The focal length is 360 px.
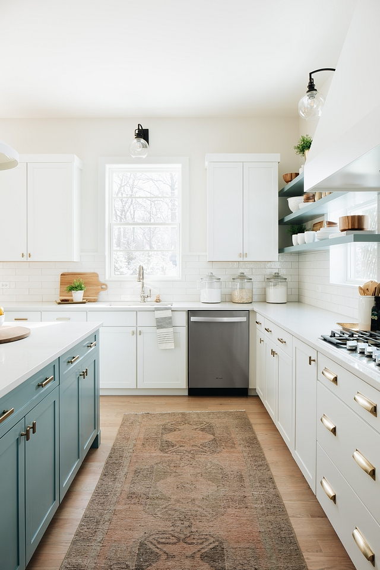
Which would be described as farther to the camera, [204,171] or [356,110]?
[204,171]

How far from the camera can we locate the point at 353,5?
236 centimetres

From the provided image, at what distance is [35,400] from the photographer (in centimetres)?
155

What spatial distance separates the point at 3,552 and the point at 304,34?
348cm

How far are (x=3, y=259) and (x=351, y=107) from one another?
3.63 meters

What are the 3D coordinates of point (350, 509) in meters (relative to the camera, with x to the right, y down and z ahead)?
(0.66, 0.92, 1.48)

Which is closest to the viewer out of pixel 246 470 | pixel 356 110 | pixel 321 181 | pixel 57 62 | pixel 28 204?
pixel 356 110

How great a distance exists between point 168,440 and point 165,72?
124 inches

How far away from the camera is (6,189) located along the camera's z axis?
389cm

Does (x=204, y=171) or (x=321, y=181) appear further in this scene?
(x=204, y=171)

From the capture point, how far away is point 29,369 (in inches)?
56.9

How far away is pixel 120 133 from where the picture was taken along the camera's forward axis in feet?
13.9

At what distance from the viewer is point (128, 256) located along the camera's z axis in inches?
171

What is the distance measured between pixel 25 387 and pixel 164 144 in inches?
136

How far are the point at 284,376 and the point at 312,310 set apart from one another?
3.28 feet

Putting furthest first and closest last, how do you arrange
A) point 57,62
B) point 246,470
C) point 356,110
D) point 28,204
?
point 28,204
point 57,62
point 246,470
point 356,110

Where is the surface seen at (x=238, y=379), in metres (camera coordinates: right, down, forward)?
(0.50, 0.97, 3.71)

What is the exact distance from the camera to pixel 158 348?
146 inches

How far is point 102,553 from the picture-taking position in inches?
65.1

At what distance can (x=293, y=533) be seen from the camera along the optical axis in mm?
1780

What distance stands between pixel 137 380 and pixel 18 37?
3.13 meters

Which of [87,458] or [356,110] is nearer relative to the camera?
[356,110]

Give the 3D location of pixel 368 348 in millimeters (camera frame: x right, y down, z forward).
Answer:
(803, 287, 1622)
